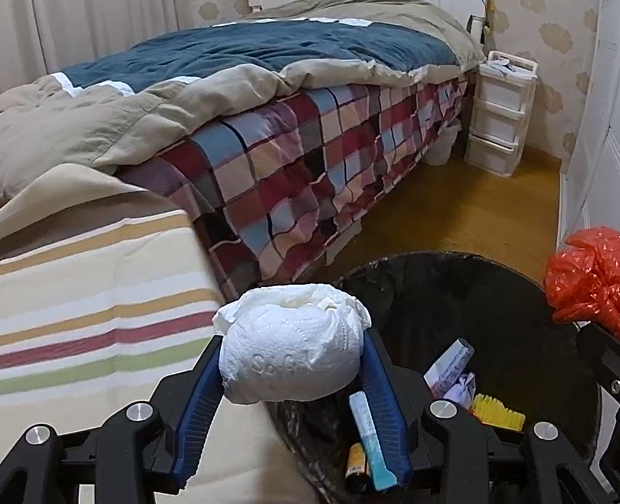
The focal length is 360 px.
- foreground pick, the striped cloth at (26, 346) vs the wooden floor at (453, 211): The striped cloth
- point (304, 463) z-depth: 196 mm
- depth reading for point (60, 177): 269 mm
